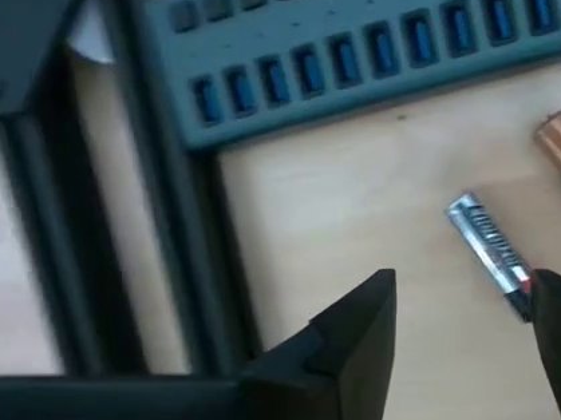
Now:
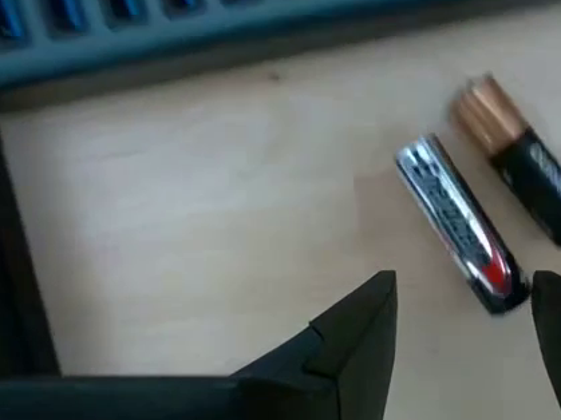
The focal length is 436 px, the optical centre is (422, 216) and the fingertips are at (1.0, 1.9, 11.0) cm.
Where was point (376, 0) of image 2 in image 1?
[479, 65]
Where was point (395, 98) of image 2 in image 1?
[491, 127]
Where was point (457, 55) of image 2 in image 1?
[543, 91]
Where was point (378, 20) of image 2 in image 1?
[479, 75]
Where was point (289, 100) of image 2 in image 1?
[411, 133]
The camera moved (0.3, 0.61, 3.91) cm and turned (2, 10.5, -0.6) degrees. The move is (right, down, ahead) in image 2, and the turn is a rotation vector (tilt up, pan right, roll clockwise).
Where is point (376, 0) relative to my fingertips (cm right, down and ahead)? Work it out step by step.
Same point in image 1: (479, 65)
Lens distortion: small
Without the rotation = (479, 65) rotated by (-2, -10.5, 0.6) degrees = (400, 83)
Shift in y = 83 - 0 = 83 px
Pixels from centre = 83 - 216 = -133 px
Depth = (focal length * move down - pixels from centre * move ahead) / shift = (436 * 0.61 - (-133) * 3.91) / 83 = (265.96 - (-520.03)) / 83 = 785.99 / 83 = 9.5 cm
Right of the camera = (x - centre x) * depth / focal length = (376 - 422) * 9.5 / 436 = -1.0 cm
Down from the camera = (y - centre y) * depth / focal length = (0 - 216) * 9.5 / 436 = -4.7 cm
Offset = (right, down, depth) - fingertips = (-1.0, -4.7, 9.5) - (1.0, 1.9, 11.0) = (-2.0, -6.6, -1.5) cm
Would the fingertips close on that exact spot? no
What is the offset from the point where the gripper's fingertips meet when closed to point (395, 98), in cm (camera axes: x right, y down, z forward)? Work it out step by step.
Same point in image 1: (491, 127)
Lens distortion: small
Without the rotation = (491, 127) rotated by (-2, -10.5, 0.6) degrees = (411, 144)
Shift in y = 144 - 98 = 46 px
Pixels from centre = 144 - 216 = -72 px
Depth = (focal length * move down - pixels from centre * move ahead) / shift = (436 * 0.61 - (-72) * 3.91) / 46 = (265.96 - (-281.52)) / 46 = 547.48 / 46 = 11.9 cm
Right of the camera = (x - centre x) * depth / focal length = (395 - 422) * 11.9 / 436 = -0.7 cm
Down from the camera = (y - centre y) * depth / focal length = (98 - 216) * 11.9 / 436 = -3.2 cm
Offset = (right, down, depth) - fingertips = (-0.7, -3.2, 11.9) - (1.0, 1.9, 11.0) = (-1.7, -5.1, 0.9) cm
Would the fingertips close on that exact spot? no
